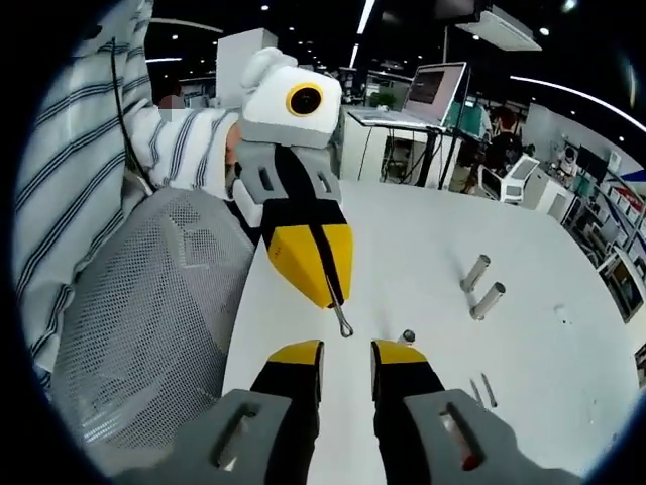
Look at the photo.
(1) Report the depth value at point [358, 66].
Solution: About 341.3 centimeters
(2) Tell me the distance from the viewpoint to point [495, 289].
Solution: About 21.5 centimeters
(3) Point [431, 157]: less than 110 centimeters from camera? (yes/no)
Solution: Yes
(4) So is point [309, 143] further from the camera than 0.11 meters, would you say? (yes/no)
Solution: Yes
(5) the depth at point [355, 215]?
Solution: About 42.2 centimeters
